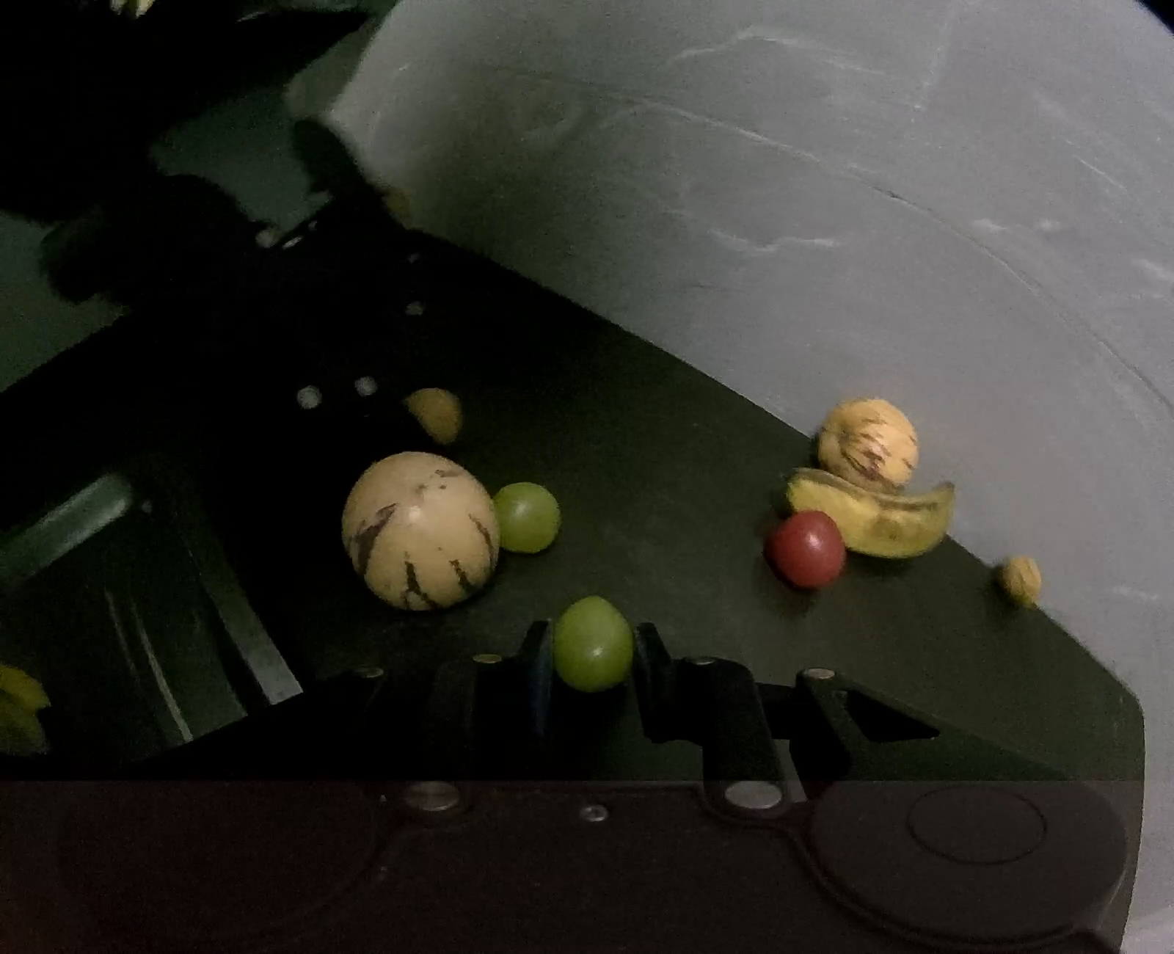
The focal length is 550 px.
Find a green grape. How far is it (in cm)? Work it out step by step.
Pixel: (593, 647)
Edges: (593, 596), (593, 691)
Span in the image = 691 - 596 = 95 px
Real span ≈ 2.8 cm
Distance from the camera = focal length × real span / span in the image = 550 × 2.8 / 95 = 16.2 cm
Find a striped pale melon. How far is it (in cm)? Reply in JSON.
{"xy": [417, 518], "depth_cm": 16.0}
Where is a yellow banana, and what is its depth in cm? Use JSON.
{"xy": [878, 525], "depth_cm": 23.5}
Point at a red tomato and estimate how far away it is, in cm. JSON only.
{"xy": [805, 551], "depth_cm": 21.7}
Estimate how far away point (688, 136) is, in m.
0.261
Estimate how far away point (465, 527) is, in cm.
17.0
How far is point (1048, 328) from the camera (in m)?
0.197
